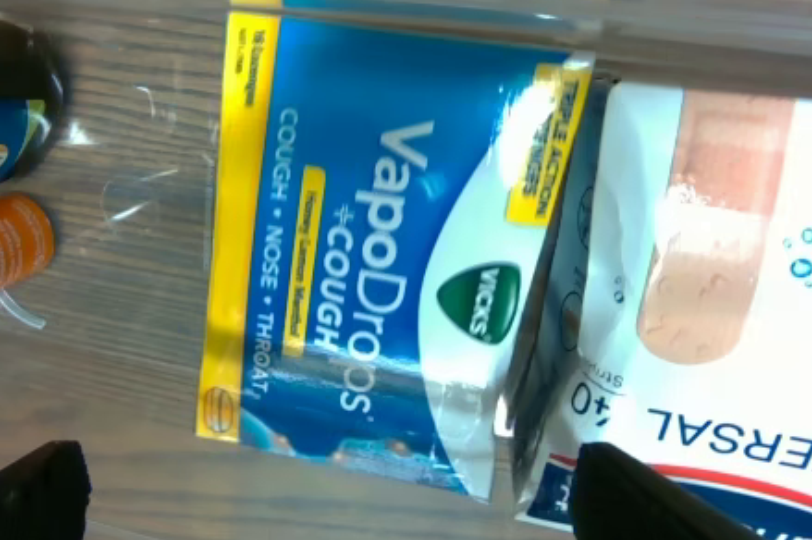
Across and up/down, how far is the container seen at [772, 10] from where the TCP is pointing? No need to be exact. Reply in plain English.
=> The planar move that aligns the end effector with the container is 107 mm right and 66 mm up.
Robot self-check: advance 100 mm in gripper direction; still short of the container? Yes or no?
=> No
